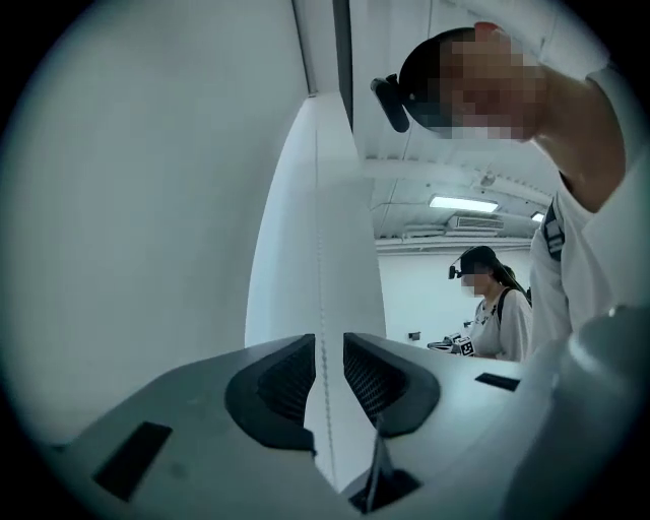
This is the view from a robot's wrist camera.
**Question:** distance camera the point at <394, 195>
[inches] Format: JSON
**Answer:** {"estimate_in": 74.1}

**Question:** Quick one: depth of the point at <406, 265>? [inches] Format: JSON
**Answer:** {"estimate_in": 104.8}

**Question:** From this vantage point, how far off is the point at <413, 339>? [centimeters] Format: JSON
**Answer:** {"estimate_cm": 210.2}

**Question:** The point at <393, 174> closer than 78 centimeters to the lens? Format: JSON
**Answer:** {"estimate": false}

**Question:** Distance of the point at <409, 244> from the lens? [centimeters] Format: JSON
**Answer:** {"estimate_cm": 235.7}

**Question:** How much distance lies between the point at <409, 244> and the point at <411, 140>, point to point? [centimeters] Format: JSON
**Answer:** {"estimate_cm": 159.6}

